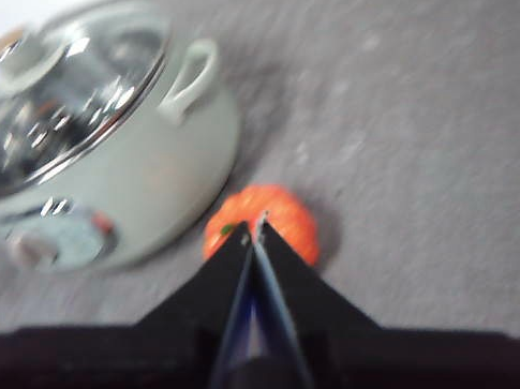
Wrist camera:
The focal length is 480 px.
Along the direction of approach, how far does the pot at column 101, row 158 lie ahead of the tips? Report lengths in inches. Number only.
8
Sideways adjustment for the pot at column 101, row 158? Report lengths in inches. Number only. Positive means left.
+4
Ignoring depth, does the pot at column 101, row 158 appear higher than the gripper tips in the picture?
yes
